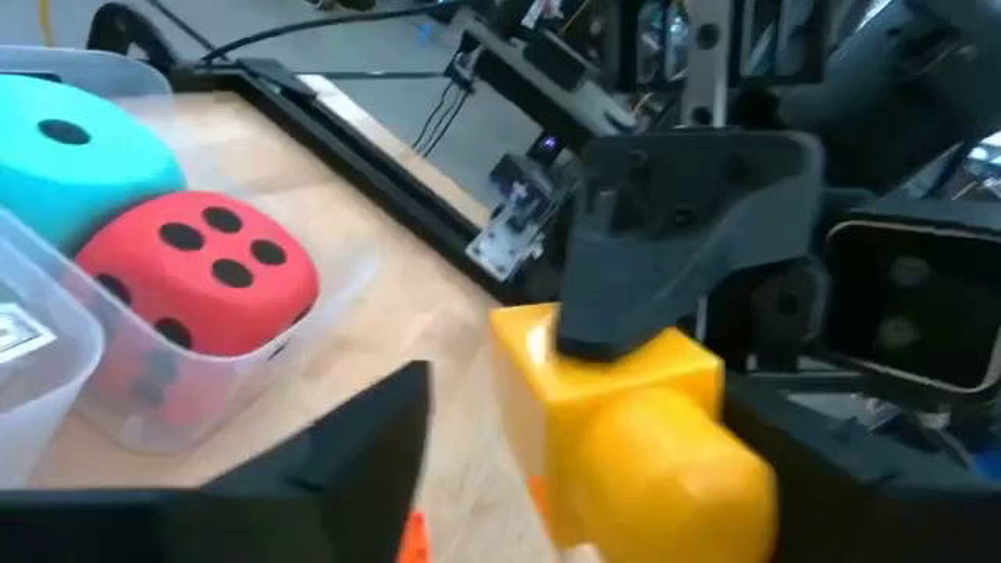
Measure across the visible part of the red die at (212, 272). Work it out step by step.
Physical size ~ 7.6 cm
Edge pixels: (135, 208), (281, 330)
Size in the image = sqrt((281 - 135)**2 + (330 - 208)**2) = 190 px
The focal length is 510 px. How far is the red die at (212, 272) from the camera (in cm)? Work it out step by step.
Distance from the camera = focal length * physical size / size in the image = 510 * 7.6 / 190 = 20.4 cm
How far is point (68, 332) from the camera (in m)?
0.167
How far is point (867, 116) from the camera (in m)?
0.180
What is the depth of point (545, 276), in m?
0.505
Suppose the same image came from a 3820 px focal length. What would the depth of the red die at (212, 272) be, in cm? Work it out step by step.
Distance from the camera = focal length * physical size / size in the image = 3820 * 7.6 / 190 = 152.8 cm
